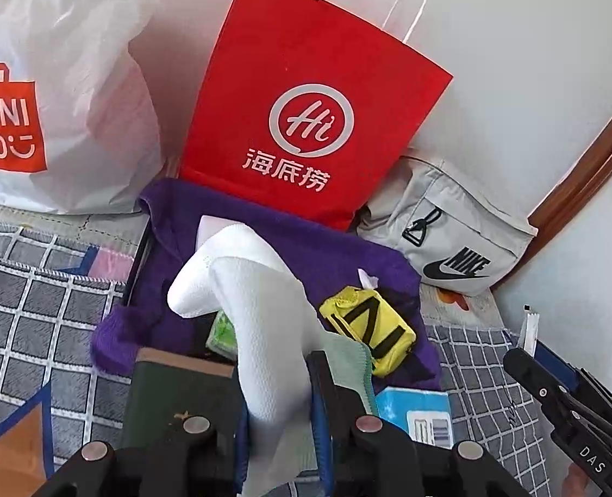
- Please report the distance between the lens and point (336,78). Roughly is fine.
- Approx. 11 inches
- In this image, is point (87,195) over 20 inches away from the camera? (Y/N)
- N
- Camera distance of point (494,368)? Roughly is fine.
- Approx. 19 inches
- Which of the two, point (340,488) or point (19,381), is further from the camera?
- Point (19,381)
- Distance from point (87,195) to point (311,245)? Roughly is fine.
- Approx. 10 inches
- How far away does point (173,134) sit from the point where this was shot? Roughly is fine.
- Approx. 15 inches
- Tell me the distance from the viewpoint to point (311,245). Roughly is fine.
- Approx. 16 inches
